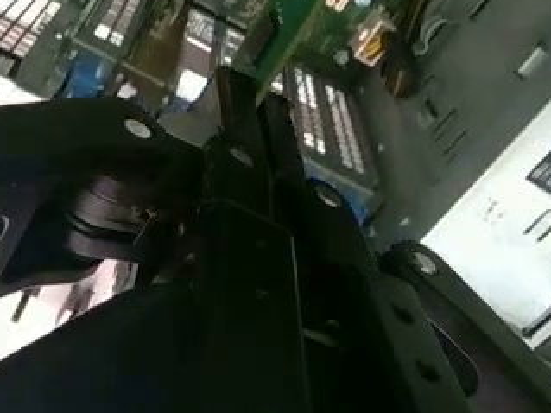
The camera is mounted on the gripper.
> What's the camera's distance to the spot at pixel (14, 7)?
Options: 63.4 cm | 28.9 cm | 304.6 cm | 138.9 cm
28.9 cm
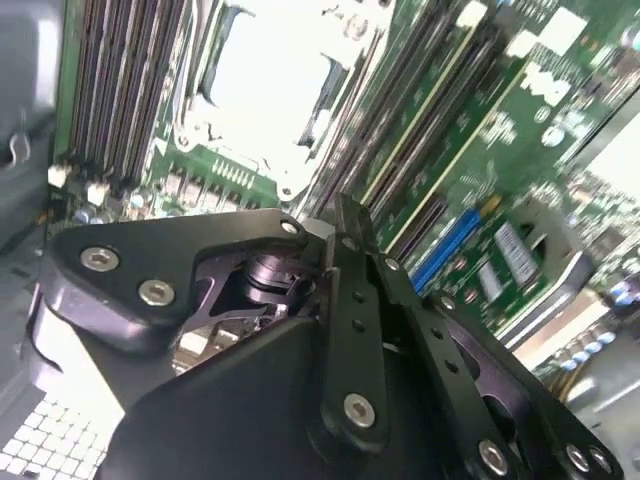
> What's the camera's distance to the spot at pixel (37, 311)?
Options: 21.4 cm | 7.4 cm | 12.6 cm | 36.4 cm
7.4 cm
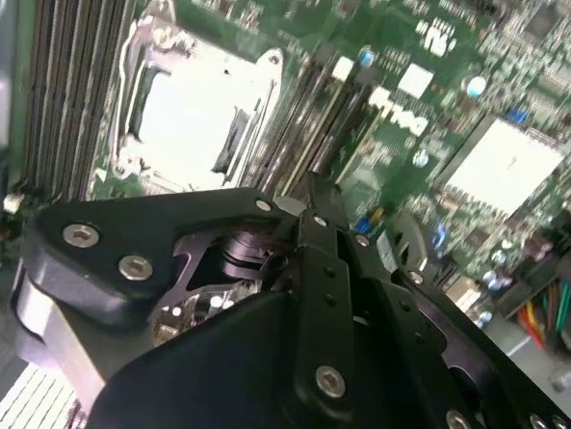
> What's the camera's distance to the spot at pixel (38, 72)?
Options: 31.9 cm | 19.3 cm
19.3 cm
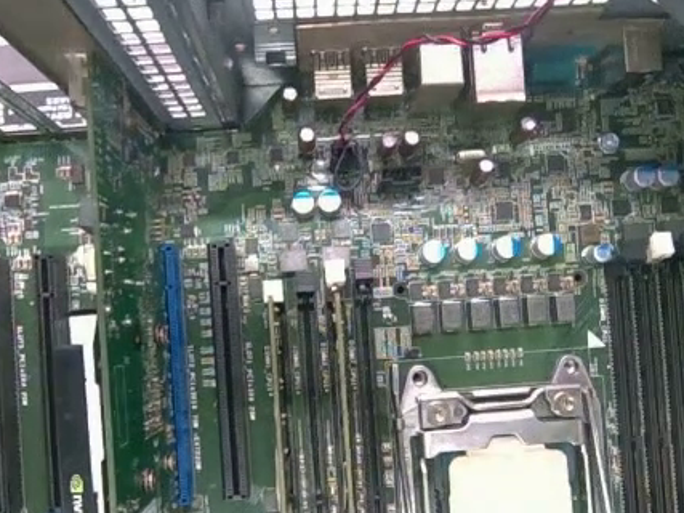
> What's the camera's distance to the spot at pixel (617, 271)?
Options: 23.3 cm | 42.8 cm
23.3 cm
